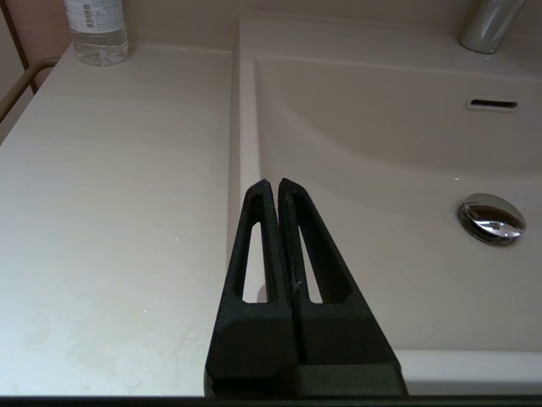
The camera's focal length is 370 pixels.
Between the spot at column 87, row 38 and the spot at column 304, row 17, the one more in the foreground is the spot at column 87, row 38.
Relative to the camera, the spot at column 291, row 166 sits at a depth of 42.5 cm.
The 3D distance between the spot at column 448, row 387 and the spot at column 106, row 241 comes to 24.4 cm.
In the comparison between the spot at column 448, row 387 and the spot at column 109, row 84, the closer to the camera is the spot at column 448, row 387.
